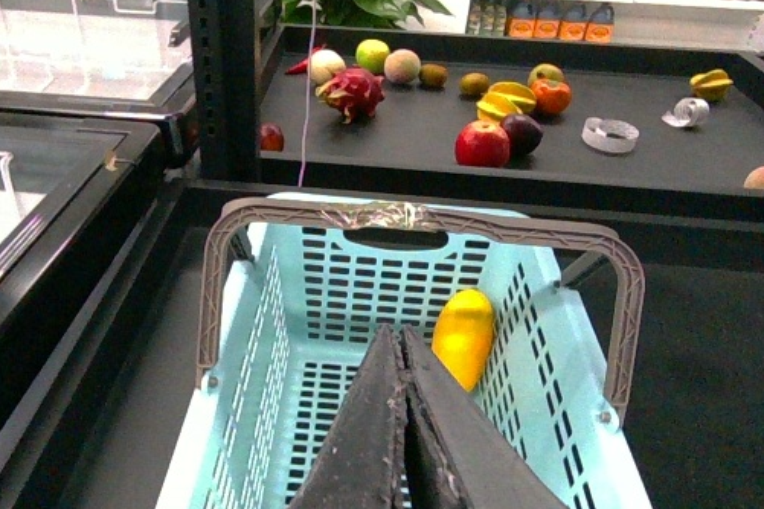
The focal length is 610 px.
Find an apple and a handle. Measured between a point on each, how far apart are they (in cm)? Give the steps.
Apple: pixel (482, 142), depth ≈ 107.7 cm
Handle: pixel (394, 215), depth ≈ 39.1 cm
Difference in the image plane ≈ 27.2 cm
Depth difference = 107.7 − 39.1 = 68.6 cm
Distance = √(difference in the image plane² + depth difference²) = √(27.2² + 68.6²) = 73.8 cm
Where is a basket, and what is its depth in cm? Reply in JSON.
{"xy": [299, 310], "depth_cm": 69.3}
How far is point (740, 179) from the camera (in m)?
1.12
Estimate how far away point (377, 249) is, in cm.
65.0
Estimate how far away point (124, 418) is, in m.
0.62
